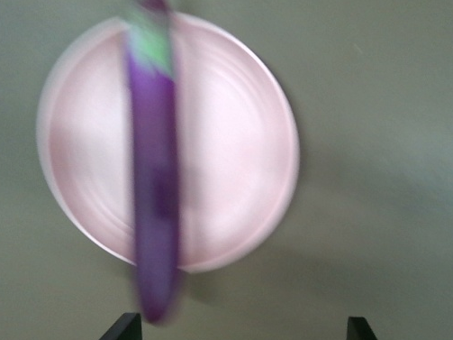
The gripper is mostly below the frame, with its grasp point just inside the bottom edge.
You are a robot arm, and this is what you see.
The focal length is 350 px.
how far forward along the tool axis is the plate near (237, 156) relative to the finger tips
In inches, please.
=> 5.3 in along the approach axis.
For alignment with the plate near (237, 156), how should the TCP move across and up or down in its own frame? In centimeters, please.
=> It's 1.4 cm to the left and 9.0 cm up in the gripper's frame.
